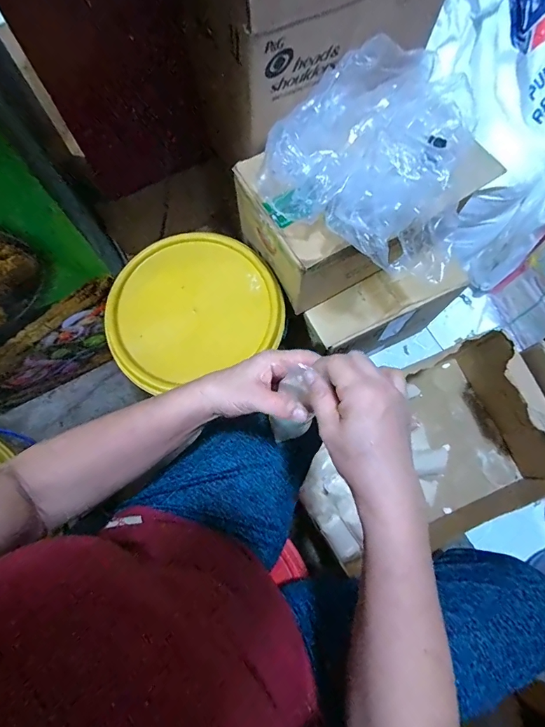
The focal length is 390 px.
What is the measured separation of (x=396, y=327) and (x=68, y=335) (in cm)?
63.1

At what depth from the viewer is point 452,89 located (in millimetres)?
486

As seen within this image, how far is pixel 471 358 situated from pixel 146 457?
0.768 meters

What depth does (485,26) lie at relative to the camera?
0.704 m

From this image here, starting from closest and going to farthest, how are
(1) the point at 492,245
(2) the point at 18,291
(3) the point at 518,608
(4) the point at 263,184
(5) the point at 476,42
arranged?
1. (3) the point at 518,608
2. (4) the point at 263,184
3. (2) the point at 18,291
4. (5) the point at 476,42
5. (1) the point at 492,245

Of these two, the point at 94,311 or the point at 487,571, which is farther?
the point at 94,311

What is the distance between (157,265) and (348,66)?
39.4 cm

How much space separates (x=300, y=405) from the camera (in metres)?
0.358

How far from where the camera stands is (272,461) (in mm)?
493

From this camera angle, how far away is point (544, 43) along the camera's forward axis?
2.220 ft

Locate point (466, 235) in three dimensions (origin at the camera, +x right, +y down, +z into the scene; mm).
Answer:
(393, -260, 796)

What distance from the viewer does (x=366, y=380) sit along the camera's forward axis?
0.295 metres

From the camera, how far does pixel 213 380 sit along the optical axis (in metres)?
0.397

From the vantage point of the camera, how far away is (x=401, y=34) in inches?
21.42

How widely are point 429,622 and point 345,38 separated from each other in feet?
2.070

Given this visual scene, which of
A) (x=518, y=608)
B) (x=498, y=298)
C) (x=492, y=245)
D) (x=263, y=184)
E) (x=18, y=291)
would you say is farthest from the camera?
(x=498, y=298)

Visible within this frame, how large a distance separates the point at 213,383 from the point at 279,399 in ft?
0.240

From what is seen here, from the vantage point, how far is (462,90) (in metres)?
0.489

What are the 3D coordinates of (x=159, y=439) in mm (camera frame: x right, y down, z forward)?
(-112, 75, 388)

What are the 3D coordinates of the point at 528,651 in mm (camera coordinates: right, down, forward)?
(266, 300, 407)

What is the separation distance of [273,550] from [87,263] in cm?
50.3

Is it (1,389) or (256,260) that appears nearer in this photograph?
(256,260)

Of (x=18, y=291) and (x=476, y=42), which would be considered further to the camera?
(x=476, y=42)
